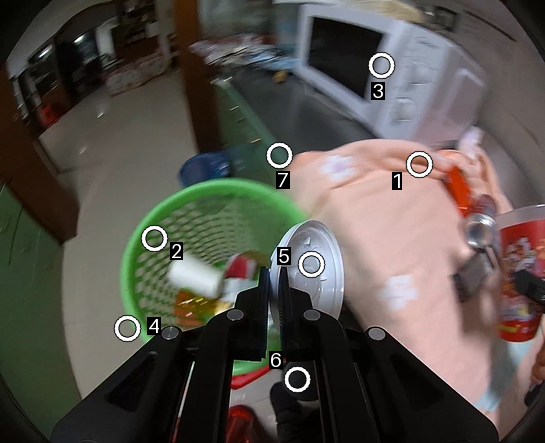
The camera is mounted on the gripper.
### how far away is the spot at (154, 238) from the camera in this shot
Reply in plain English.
From the viewpoint of this photo, the spot at (154, 238) is 0.281 m away.

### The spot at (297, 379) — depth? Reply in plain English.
The camera depth at the spot at (297, 379) is 0.564 m.

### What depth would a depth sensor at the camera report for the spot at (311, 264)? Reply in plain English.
The distance from the camera to the spot at (311, 264) is 0.153 m.

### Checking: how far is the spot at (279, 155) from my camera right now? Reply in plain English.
The camera is separated from the spot at (279, 155) by 0.382 m.

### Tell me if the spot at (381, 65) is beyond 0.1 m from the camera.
yes

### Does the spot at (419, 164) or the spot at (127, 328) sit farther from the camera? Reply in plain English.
Ranking the spot at (419, 164) and the spot at (127, 328) by depth, the farther comes out as the spot at (127, 328).

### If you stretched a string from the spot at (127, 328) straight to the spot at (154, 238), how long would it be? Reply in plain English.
In the real scene, the spot at (127, 328) and the spot at (154, 238) are separated by 0.891 m, point to point.

